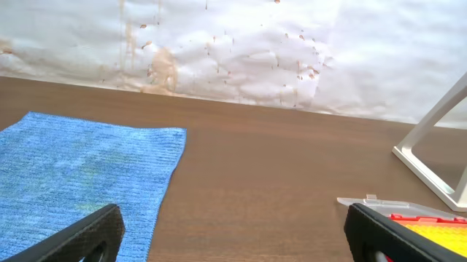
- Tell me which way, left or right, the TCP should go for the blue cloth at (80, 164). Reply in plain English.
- The answer is left.
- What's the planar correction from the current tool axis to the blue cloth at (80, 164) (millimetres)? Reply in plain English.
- Move 230 mm left and 122 mm down.
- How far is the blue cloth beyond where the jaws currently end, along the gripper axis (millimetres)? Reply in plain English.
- Around 201 mm to go.
